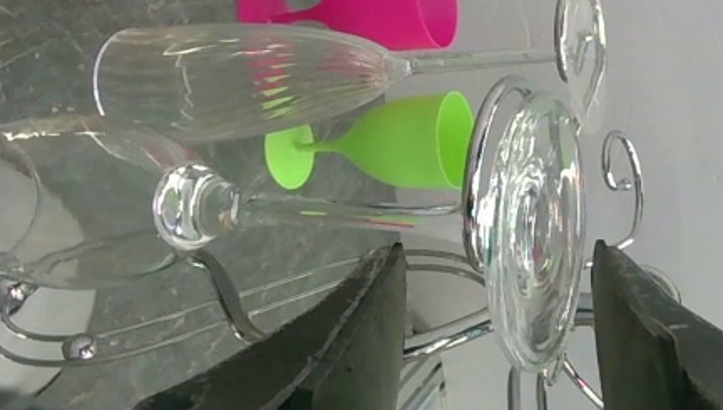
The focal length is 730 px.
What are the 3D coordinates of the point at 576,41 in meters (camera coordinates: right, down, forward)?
(0.077, -0.059, 0.249)

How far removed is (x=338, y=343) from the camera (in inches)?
3.74

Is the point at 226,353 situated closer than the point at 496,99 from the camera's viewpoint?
No

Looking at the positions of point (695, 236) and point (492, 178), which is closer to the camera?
point (492, 178)

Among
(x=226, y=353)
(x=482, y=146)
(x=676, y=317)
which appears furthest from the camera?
(x=226, y=353)

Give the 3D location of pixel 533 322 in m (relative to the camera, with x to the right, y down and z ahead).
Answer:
(0.043, 0.030, 0.180)

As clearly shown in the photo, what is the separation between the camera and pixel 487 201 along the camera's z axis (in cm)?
16.5

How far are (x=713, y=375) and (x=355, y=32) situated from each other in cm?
53.7

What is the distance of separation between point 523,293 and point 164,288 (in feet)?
1.37

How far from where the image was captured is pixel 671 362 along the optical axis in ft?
0.27

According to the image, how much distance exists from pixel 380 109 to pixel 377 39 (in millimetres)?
66

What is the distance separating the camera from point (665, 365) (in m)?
0.08

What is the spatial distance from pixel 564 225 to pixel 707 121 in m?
0.65

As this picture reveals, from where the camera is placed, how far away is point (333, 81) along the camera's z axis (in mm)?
294

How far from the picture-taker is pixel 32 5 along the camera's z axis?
0.47 meters

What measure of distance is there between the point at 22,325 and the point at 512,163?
1.211 ft

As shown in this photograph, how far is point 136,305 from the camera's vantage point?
53.3cm

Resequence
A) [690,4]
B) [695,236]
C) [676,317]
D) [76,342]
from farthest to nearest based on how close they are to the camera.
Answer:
[695,236], [690,4], [76,342], [676,317]

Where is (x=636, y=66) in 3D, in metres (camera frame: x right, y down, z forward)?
(0.303, -0.154, 0.757)

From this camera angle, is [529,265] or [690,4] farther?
[690,4]

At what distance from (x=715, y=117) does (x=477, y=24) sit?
292 millimetres

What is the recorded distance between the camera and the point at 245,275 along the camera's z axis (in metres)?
0.63

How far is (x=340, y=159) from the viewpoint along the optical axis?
0.77 meters
